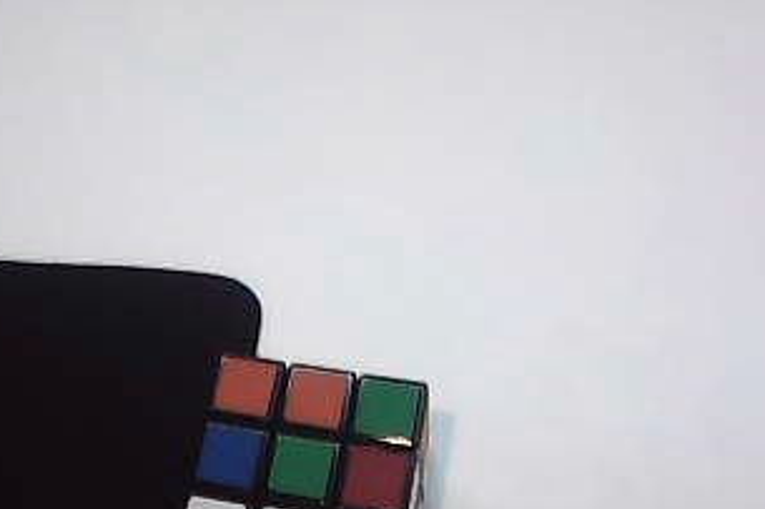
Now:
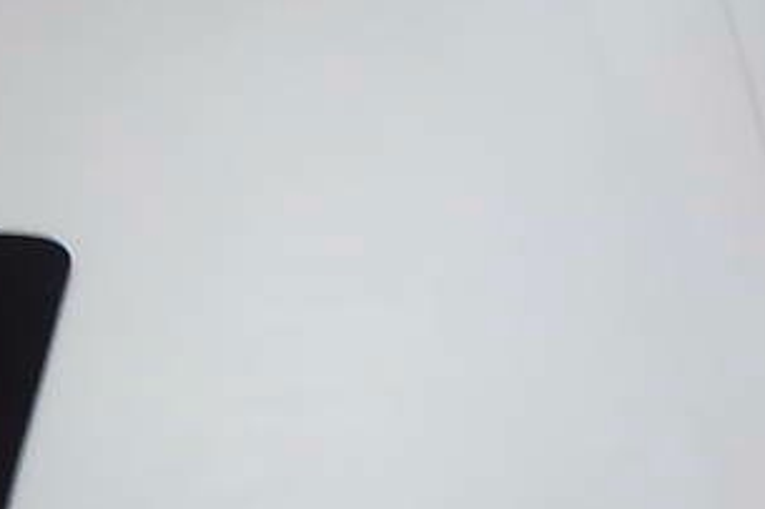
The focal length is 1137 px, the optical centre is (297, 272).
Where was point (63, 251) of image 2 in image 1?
[247, 291]
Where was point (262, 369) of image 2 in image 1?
[482, 469]
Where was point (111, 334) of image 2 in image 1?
hidden
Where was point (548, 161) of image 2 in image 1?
out of view
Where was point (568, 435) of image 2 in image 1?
out of view
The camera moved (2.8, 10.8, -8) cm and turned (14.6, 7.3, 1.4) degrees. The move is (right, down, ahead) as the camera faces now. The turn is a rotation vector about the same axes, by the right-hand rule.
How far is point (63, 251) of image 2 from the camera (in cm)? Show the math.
In image 1: (247, 291)
Lens distortion: small
Without the rotation = (247, 291) rotated by (-14.6, -7.3, -1.4) degrees = (99, 595)
Shift in y = 595 - 251 = 344 px
Pixels from centre = 595 - 272 = 323 px
Depth = (focal length * move down - pixels from centre * move ahead) / shift = (1137 * 10.8 - 323 * (-8)) / 344 = (12279.6 - (-2584)) / 344 = 14863.6 / 344 = 43.2 cm
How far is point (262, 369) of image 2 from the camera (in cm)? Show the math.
In image 1: (482, 469)
Lens distortion: small
Without the rotation = (482, 469) rotated by (-14.6, -7.3, -1.4) degrees = (352, 781)
Shift in y = 781 - 369 = 412 px
Pixels from centre = 781 - 272 = 509 px
Depth = (focal length * move down - pixels from centre * move ahead) / shift = (1137 * 10.8 - 509 * (-8)) / 412 = (12279.6 - (-4072)) / 412 = 16351.6 / 412 = 39.7 cm
